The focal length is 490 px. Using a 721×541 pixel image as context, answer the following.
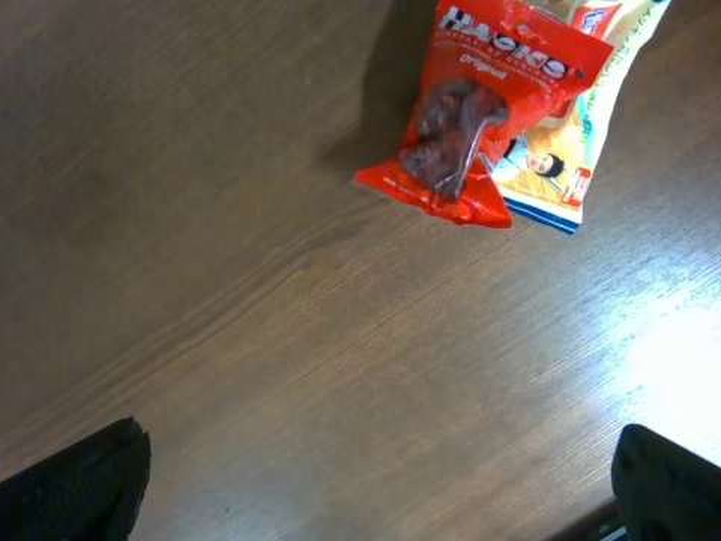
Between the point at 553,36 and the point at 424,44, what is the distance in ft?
0.33

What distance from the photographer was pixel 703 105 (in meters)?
0.36

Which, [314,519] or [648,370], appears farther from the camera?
[314,519]

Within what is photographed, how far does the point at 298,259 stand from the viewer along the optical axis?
15.63 inches

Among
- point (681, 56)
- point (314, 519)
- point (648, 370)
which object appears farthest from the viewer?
point (314, 519)

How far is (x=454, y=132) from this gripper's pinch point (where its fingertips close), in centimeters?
25.1

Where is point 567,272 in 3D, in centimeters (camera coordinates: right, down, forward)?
(16.4, 0.2, 38.1)

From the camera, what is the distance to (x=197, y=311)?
410 mm

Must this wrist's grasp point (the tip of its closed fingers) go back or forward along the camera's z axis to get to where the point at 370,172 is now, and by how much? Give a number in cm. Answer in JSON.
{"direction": "forward", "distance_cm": 23.7}

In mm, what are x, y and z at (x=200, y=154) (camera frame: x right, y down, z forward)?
(-127, -93, 393)

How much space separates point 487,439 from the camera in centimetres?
40.4

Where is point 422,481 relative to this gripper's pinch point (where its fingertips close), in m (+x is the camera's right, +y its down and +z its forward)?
(0.050, 0.145, 0.319)

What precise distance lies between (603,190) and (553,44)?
0.12 metres

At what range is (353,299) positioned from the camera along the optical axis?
0.40m

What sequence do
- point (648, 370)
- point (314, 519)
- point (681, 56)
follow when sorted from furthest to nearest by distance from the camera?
point (314, 519), point (648, 370), point (681, 56)

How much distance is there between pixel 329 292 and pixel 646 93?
0.945 ft

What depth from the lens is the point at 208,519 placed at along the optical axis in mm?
435

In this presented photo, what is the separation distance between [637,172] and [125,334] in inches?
17.13

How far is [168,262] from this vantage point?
406 millimetres

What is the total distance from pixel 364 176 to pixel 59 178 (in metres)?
0.26

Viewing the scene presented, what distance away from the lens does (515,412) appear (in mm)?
399

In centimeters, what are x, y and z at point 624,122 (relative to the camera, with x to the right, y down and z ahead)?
(20.2, -11.3, 36.3)

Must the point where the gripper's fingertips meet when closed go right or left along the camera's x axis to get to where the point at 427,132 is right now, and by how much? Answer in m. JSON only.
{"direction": "right", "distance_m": 0.041}

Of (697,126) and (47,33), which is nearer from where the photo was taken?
(697,126)

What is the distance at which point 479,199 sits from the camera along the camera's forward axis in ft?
1.00

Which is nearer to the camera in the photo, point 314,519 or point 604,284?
point 604,284

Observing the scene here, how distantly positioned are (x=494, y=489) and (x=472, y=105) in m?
0.31
